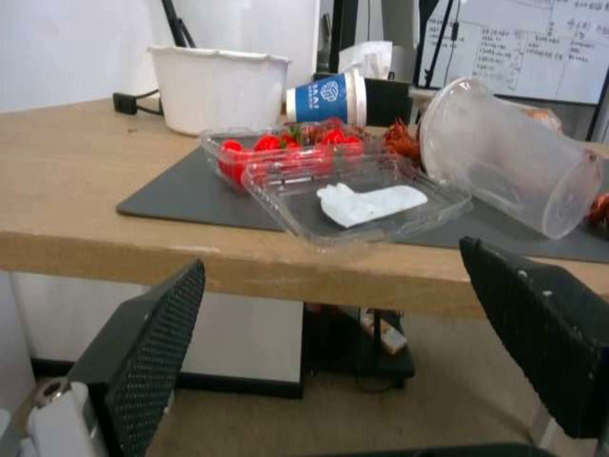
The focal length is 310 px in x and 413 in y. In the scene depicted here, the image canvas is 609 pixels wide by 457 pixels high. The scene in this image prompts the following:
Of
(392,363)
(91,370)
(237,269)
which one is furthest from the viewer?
(392,363)

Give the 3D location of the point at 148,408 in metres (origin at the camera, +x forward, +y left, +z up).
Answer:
(0.081, 0.042, -0.034)

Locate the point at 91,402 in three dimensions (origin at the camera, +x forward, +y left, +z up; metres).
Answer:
(0.066, 0.047, -0.027)

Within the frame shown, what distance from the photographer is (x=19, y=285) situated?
3.139 ft

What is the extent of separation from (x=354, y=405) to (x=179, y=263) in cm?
100.0

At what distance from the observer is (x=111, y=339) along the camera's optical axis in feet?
0.253

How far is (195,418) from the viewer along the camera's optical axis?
973 millimetres

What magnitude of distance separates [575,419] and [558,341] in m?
0.013

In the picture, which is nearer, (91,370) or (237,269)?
(91,370)

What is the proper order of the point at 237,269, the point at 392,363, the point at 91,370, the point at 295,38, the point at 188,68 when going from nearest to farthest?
the point at 91,370
the point at 237,269
the point at 188,68
the point at 295,38
the point at 392,363

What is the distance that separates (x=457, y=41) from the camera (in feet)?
7.671

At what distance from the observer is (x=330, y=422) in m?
1.001

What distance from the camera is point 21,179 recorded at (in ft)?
0.843

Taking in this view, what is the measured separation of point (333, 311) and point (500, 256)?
1.237m

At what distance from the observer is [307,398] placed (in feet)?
3.490

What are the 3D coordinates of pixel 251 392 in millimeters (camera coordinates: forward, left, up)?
(1056, 186, -404)

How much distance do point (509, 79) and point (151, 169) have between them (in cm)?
290.6

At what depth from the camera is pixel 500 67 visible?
239.9 cm

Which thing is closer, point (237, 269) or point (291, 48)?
point (237, 269)

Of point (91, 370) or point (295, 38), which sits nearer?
point (91, 370)

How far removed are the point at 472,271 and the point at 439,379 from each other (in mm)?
1238

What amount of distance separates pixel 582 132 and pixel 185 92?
355.9 cm

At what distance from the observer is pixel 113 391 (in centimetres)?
6.7
